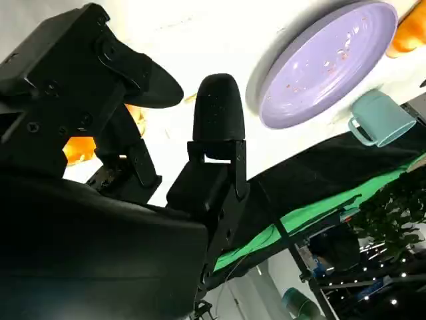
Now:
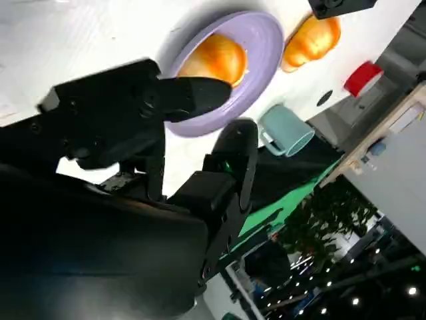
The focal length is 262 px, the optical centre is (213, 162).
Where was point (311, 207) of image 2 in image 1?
[391, 192]
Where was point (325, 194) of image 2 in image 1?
[410, 178]
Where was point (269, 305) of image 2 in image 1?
[330, 284]
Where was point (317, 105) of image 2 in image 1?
[420, 86]
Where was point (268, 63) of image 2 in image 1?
[372, 51]
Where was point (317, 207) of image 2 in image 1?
[398, 192]
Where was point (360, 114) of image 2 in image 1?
out of view
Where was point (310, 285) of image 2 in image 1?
[380, 272]
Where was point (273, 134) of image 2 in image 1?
[364, 122]
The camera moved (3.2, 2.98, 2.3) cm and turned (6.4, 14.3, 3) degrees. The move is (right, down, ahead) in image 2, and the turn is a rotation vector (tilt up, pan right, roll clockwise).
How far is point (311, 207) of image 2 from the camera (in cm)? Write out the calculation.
Match in image 1: (391, 192)
Lens distortion: small
Without the rotation = (391, 192) rotated by (-6.4, -14.3, -3) degrees = (312, 210)
Disparity in y = 210 - 207 = 3 px, too small to triangulate
Depth ≈ 355.7 cm
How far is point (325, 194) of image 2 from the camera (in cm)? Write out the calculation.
Match in image 1: (410, 178)
Lens distortion: small
Without the rotation = (410, 178) rotated by (-6.4, -14.3, -3) degrees = (325, 196)
Disparity in y = 196 - 194 = 2 px, too small to triangulate
Depth ≈ 347.1 cm
